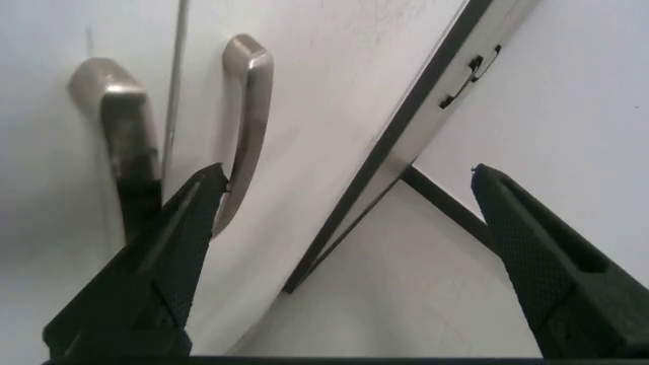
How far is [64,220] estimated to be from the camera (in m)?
0.105

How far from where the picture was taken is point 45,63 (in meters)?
0.079

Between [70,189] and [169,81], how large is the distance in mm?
47

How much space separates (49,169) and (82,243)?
0.037 metres

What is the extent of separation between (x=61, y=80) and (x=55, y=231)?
50 mm

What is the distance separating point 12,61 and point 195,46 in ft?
0.171

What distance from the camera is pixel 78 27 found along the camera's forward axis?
81 mm

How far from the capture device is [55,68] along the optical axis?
81 mm

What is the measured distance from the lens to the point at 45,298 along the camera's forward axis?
0.117m

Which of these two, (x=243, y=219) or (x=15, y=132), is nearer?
(x=15, y=132)

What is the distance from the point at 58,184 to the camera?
0.097 meters

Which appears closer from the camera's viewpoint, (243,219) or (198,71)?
(198,71)

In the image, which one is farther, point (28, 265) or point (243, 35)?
point (243, 35)

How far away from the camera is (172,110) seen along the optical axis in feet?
0.395

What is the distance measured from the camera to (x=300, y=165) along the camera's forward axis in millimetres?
270

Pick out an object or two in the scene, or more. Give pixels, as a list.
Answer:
- door handles [246,121]

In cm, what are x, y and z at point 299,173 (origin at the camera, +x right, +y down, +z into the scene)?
(-2.0, -1.1, 27.9)

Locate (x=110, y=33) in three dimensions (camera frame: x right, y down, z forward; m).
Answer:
(-0.058, -0.042, 0.088)
